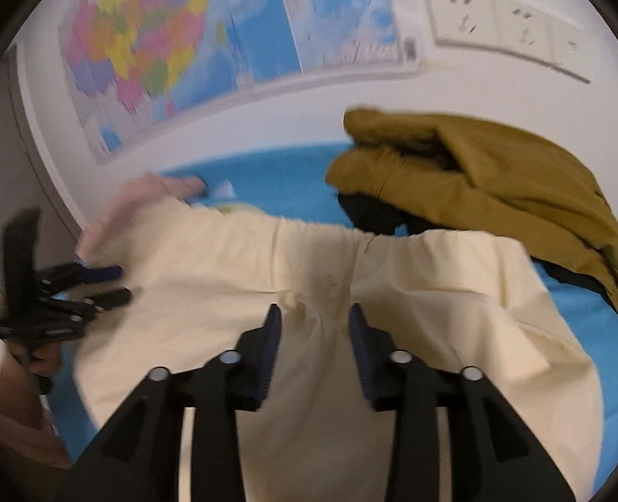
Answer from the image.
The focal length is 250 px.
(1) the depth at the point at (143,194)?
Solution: approximately 41.5 centimeters
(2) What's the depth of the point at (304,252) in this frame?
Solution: approximately 17.8 centimeters
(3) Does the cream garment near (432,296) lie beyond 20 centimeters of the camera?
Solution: no
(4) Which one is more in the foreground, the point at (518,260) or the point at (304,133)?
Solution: the point at (518,260)
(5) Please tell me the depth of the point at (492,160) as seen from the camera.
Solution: approximately 16.6 centimeters
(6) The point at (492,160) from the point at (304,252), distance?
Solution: approximately 19.0 centimeters
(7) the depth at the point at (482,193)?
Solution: approximately 16.2 centimeters
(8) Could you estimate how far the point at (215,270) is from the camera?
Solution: approximately 19.7 centimeters
